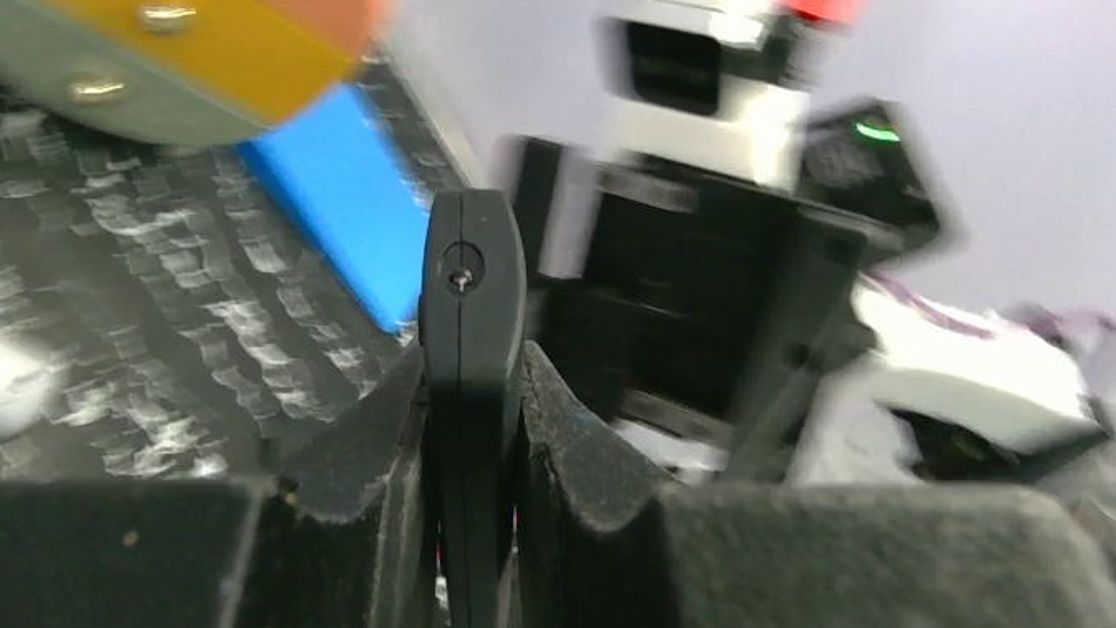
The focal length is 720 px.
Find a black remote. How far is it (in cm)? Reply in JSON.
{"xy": [474, 261], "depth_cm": 10.0}
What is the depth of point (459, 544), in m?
0.110
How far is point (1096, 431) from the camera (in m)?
0.415
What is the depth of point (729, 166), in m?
0.237
